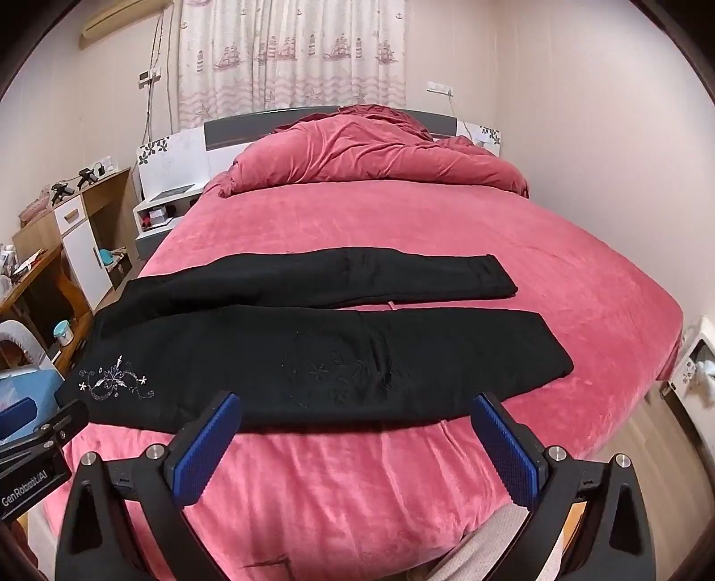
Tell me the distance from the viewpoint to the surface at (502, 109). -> Approx. 2003 mm.
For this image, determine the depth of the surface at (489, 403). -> Approx. 100 mm.
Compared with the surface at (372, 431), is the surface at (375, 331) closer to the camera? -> No.
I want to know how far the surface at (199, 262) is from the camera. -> Approx. 621 mm.
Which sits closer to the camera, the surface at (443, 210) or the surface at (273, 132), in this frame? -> The surface at (443, 210).
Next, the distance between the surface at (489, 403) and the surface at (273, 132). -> Approx. 2172 mm.
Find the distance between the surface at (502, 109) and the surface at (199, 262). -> Approx. 3085 mm.
